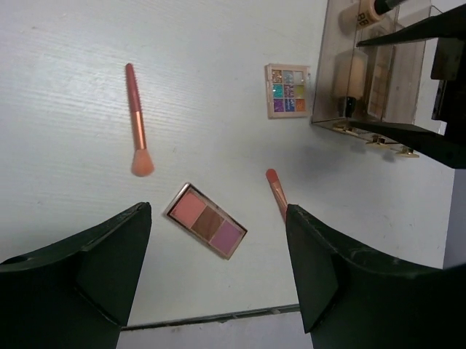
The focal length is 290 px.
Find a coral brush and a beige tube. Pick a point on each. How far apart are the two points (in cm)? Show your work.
Coral brush: pixel (135, 120), depth ≈ 30.0 cm
Beige tube: pixel (364, 14), depth ≈ 40.3 cm
Gap across the image ≈ 33.9 cm
Depth gap = 40.3 - 30.0 = 10.3 cm
Distance = √(gap across the image² + depth gap²) = √(33.9² + 10.3²) = 35.4 cm
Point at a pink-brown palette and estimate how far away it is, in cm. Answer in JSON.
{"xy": [206, 220], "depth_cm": 34.8}
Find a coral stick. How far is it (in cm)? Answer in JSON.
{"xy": [277, 193], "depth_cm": 39.8}
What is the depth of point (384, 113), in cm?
45.4
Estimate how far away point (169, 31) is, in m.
0.317
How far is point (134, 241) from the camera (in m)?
0.125
